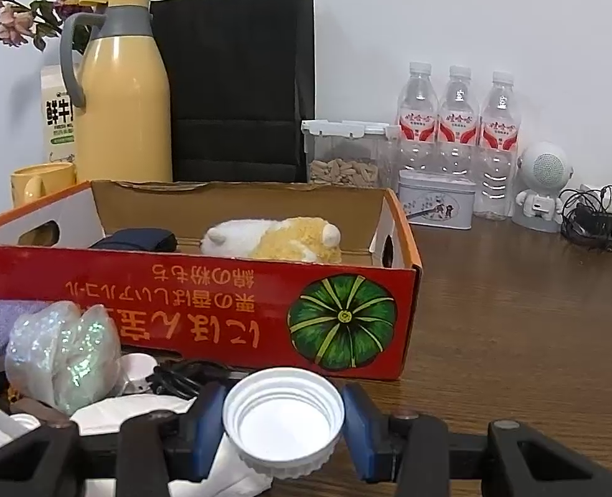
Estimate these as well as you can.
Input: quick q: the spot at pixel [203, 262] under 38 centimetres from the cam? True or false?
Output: True
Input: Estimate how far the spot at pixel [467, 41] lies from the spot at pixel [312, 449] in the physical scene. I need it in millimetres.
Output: ~685 millimetres
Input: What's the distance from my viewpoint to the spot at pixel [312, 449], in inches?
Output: ~4.9 inches
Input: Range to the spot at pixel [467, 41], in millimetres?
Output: ~637 millimetres
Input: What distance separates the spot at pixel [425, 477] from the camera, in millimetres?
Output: ~70 millimetres
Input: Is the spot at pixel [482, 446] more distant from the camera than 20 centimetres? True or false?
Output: False
